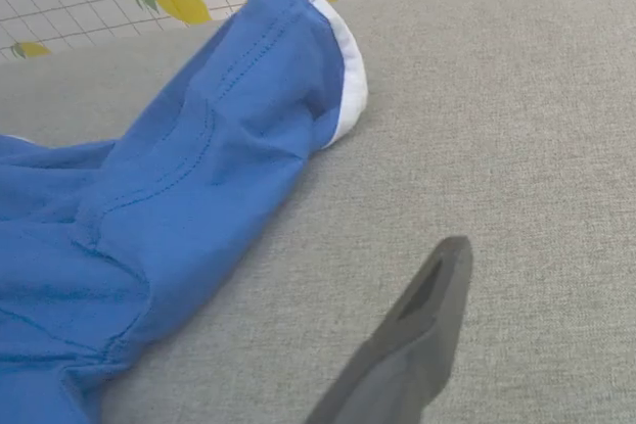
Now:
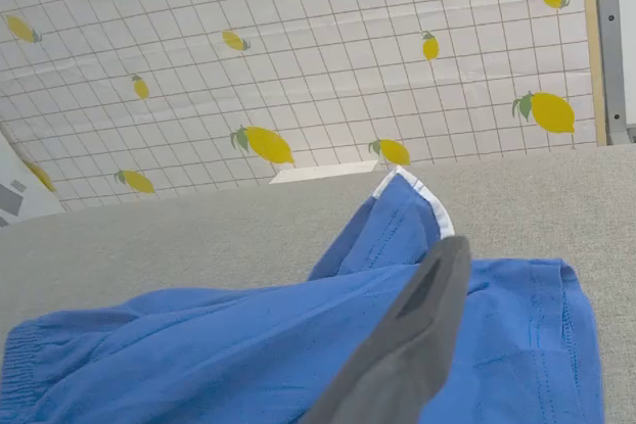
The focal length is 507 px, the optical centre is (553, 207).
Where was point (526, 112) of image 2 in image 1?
out of view
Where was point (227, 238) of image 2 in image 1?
[91, 91]
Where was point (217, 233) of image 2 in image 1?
[80, 86]
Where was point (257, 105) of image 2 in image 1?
out of view
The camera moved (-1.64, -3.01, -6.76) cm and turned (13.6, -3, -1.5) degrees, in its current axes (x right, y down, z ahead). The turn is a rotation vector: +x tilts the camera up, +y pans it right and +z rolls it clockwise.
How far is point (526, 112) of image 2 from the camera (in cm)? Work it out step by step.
Same point in image 1: out of view, so can't triangulate
Depth: about 97.8 cm
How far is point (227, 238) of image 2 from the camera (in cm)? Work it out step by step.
Same point in image 1: (91, 91)
Lens distortion: too large to triangulate
Depth: about 42.0 cm
